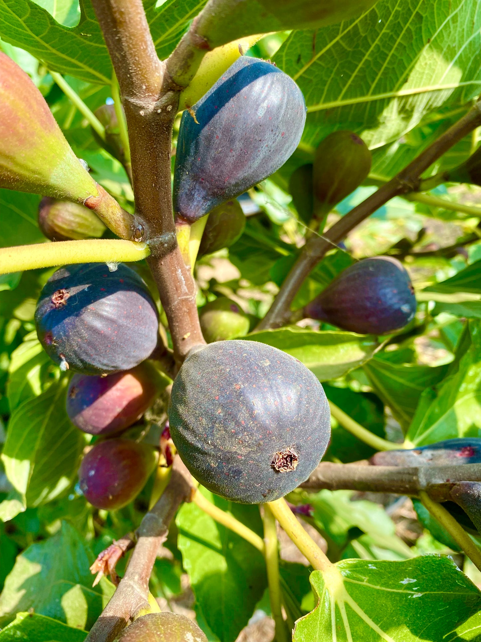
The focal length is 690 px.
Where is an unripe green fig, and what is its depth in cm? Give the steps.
Position in the image: (339, 169)
Edge pixels: (318, 217), (353, 133)
Size in pixels = √((353 - 318)² + (217 - 133)²) = 91 px
Real size ≈ 4.2 cm
Depth = focal length · real size / size in pixels = 690 · 4.2 / 91 = 31.8 cm
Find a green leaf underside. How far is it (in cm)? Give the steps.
Position in the image: (321, 349)
Edge pixels: (247, 336), (370, 357)
Size in pixels = √((370 - 247)² + (357 - 336)²) = 125 px
Real size ≈ 5.4 cm
Depth = focal length · real size / size in pixels = 690 · 5.4 / 125 = 29.8 cm
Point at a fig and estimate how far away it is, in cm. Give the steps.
Position in the image: (236, 135)
Edge pixels: (175, 214), (283, 72)
Size in pixels = √((283 - 175)² + (214 - 72)²) = 178 px
Real size ≈ 6.0 cm
Depth = focal length · real size / size in pixels = 690 · 6.0 / 178 = 23.3 cm
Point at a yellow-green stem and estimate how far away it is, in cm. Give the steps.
Position in the image: (120, 118)
Edge pixels: (113, 72), (129, 164)
Size in pixels = √((129 - 113)² + (164 - 72)²) = 93 px
Real size ≈ 4.3 cm
Depth = focal length · real size / size in pixels = 690 · 4.3 / 93 = 31.9 cm
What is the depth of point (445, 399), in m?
0.340
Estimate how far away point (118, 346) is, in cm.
25.2
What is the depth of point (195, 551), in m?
0.332
